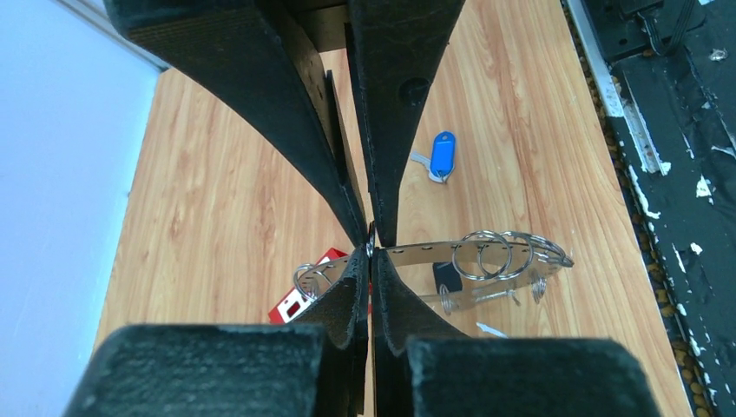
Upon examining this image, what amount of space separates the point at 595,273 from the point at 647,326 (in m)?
0.045

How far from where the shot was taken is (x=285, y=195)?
0.464 m

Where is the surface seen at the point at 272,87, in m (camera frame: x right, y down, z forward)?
(-0.022, -0.026, 0.079)

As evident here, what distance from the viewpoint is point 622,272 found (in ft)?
0.877

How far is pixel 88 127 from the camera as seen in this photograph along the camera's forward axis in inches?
25.40

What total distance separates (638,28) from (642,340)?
0.830 ft

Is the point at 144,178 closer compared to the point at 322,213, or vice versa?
the point at 322,213

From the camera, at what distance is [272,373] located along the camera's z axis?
0.104 feet

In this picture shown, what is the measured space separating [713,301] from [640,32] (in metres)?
0.220

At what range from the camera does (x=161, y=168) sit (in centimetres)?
63.4

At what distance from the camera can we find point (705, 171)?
0.265 m

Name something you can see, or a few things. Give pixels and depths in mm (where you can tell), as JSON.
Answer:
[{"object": "blue key", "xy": [443, 155], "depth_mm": 367}, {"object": "table", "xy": [217, 218], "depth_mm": 515}, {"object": "keyring", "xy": [371, 238]}]

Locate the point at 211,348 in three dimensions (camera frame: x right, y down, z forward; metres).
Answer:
(-0.014, 0.012, 0.033)

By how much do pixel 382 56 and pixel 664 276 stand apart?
0.279 meters

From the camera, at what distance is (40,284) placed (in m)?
0.539

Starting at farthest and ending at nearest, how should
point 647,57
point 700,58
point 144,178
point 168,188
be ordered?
point 144,178
point 168,188
point 647,57
point 700,58

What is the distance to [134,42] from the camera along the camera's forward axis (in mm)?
59

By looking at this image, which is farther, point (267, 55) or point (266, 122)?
point (266, 122)
